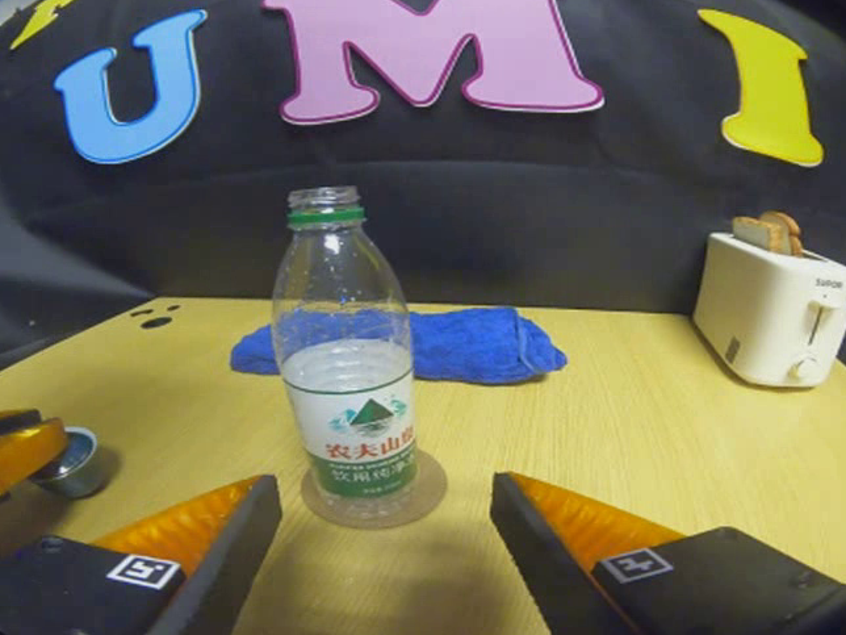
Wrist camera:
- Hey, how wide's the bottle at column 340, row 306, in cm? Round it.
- 6 cm
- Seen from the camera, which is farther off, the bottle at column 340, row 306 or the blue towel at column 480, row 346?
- the blue towel
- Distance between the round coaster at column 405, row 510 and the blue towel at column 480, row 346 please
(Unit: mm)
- 255 mm
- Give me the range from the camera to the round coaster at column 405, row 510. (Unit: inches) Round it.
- 11 in
